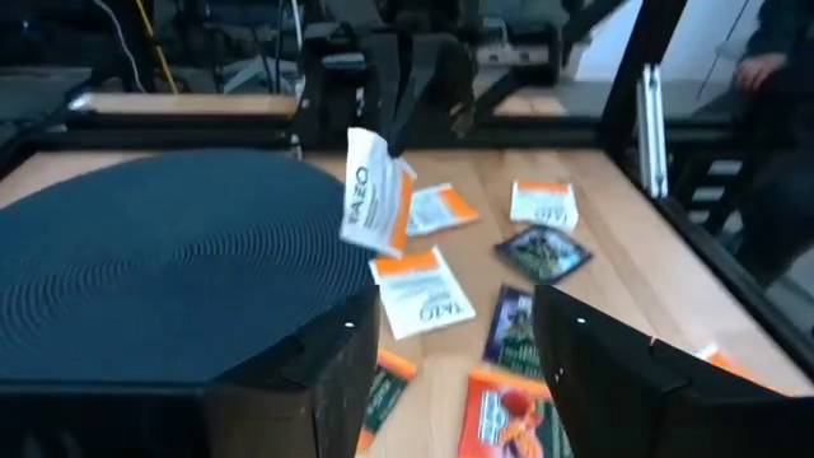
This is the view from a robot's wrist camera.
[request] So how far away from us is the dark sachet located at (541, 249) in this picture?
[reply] In this image, the depth of the dark sachet located at (541, 249) is roughly 0.389 meters.
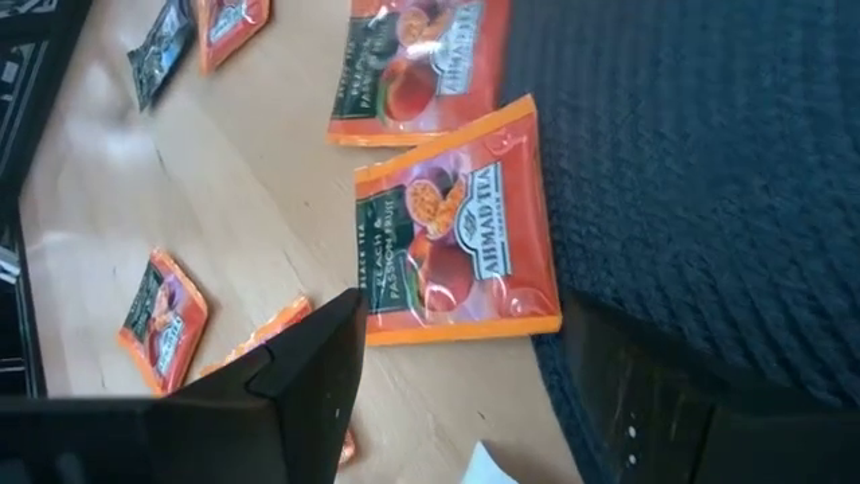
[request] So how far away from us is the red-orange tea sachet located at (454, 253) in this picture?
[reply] In this image, the depth of the red-orange tea sachet located at (454, 253) is roughly 0.130 meters.
